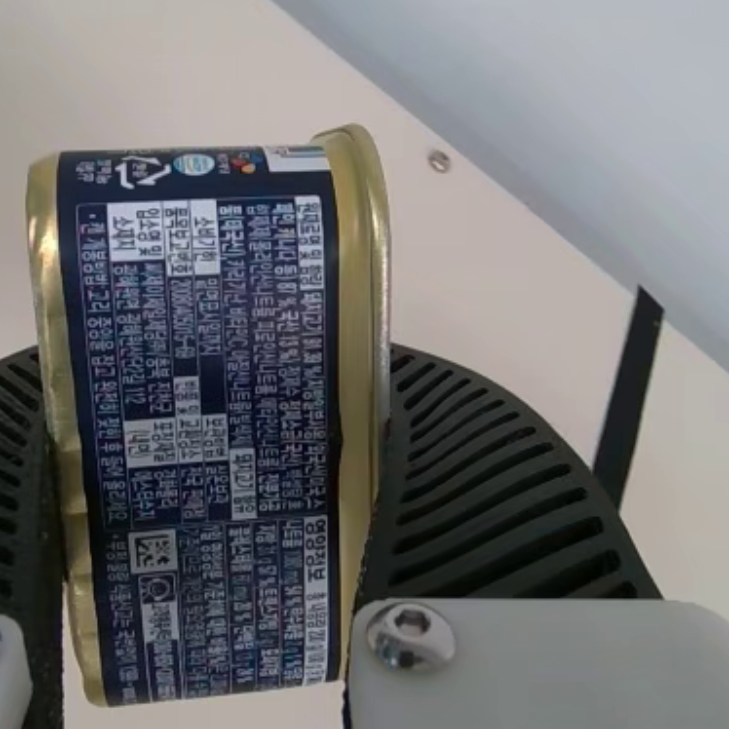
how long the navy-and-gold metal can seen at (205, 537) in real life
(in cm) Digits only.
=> 7.8
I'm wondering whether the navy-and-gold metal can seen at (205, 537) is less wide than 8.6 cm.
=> Yep.
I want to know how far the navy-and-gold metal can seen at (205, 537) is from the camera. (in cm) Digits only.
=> 10.5
